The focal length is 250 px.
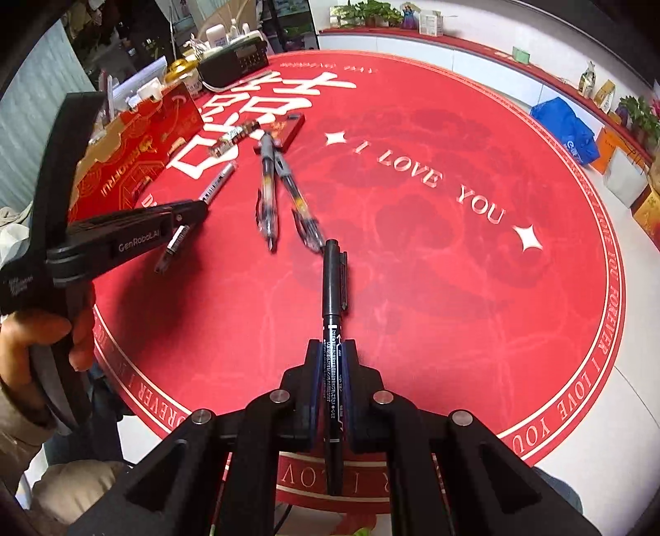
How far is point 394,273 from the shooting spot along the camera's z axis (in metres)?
0.150

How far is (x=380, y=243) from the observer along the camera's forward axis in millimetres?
161

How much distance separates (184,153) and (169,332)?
256mm

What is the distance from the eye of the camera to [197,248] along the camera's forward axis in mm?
185

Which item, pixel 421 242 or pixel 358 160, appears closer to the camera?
pixel 421 242

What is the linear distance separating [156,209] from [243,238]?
0.232 ft

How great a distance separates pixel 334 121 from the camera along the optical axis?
0.236 m

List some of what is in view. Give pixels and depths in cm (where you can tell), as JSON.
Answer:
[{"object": "black radio", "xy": [235, 61]}, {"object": "black marker", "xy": [333, 284], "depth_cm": 13.3}]

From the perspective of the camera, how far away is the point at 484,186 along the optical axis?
0.559 feet

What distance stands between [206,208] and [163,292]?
82mm

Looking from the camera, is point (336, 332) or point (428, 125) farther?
point (428, 125)

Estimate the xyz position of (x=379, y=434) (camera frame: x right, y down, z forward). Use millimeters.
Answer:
(13, 44, 63)

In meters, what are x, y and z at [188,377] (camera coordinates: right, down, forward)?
(-0.095, 0.063, 0.140)

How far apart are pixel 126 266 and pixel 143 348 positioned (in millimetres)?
102

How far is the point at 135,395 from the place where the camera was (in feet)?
0.449

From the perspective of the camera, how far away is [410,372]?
12.4 centimetres

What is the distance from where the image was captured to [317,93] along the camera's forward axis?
0.281 m
